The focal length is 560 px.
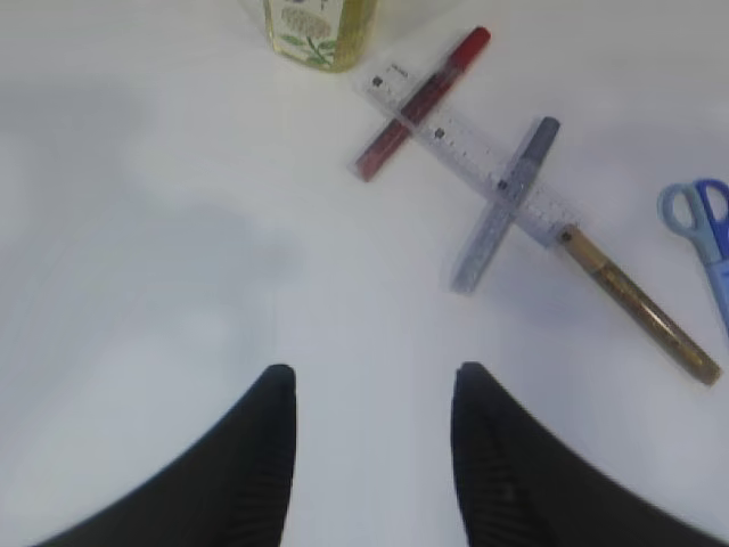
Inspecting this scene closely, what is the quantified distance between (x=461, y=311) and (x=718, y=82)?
0.242m

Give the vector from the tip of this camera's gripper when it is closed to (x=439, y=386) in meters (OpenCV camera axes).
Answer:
(0.041, 0.046, 0.209)

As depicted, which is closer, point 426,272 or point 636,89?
point 426,272

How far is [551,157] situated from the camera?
36.3 centimetres

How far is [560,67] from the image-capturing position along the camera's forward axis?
0.375 meters

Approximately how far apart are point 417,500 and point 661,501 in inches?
5.75

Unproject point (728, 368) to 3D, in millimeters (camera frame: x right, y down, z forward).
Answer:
(226, 71, 352)

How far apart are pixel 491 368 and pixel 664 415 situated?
110 millimetres

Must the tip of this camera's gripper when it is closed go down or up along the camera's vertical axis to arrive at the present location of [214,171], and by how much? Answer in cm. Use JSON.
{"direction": "up", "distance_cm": 8.2}

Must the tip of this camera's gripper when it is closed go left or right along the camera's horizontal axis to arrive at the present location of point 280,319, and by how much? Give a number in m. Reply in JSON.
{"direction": "left", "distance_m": 0.051}

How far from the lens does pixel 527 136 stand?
36.3 centimetres

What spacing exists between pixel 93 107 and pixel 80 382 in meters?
0.159

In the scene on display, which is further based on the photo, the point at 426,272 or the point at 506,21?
the point at 506,21

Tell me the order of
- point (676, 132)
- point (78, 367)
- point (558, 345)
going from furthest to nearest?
point (676, 132)
point (558, 345)
point (78, 367)

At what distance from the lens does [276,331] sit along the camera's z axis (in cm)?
32.5

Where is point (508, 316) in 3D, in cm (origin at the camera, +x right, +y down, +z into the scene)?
(8.7, 3.8, 34.2)

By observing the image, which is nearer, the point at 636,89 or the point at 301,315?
the point at 301,315

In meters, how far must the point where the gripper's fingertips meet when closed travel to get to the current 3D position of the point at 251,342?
0.213

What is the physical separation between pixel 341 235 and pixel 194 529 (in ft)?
0.912

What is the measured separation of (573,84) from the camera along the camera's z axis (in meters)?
0.373

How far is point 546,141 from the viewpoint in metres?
0.355

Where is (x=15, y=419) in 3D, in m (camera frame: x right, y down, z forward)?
(-0.187, 0.088, 0.302)

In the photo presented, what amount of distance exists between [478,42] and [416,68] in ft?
0.141

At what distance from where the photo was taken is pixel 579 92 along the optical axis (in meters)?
0.373

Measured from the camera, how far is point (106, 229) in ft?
1.062

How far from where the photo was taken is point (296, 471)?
0.313 m

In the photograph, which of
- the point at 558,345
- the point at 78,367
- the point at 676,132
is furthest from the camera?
the point at 676,132
